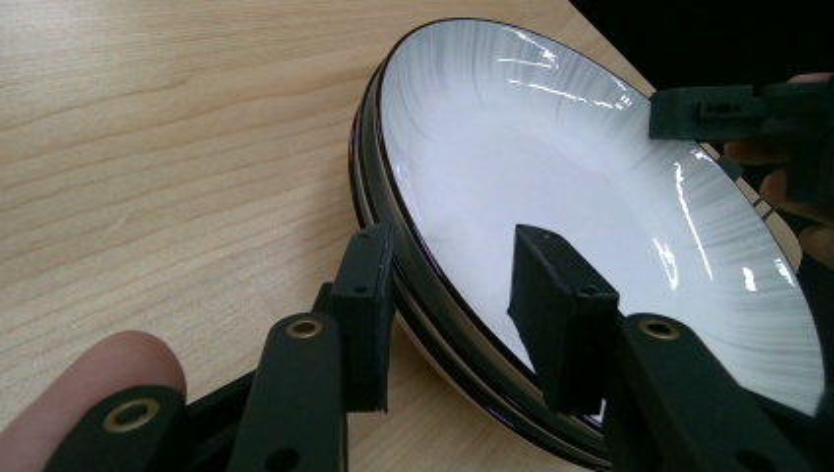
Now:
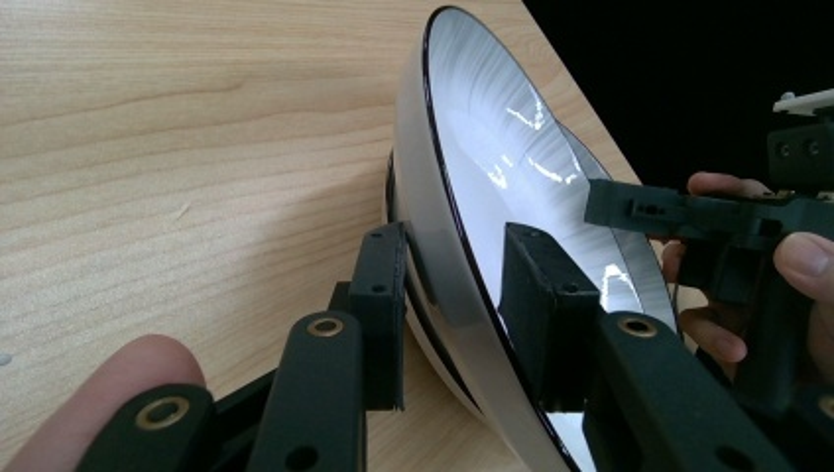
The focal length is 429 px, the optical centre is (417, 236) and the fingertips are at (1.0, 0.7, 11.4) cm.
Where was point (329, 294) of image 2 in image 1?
[316, 293]
